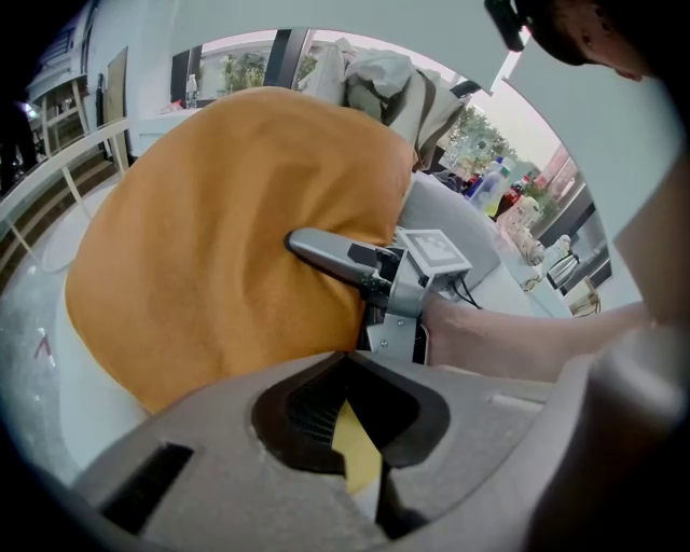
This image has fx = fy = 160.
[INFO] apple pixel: Not in frame
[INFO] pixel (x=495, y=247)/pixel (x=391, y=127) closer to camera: Pixel (x=495, y=247)
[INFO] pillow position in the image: (x=217, y=249)
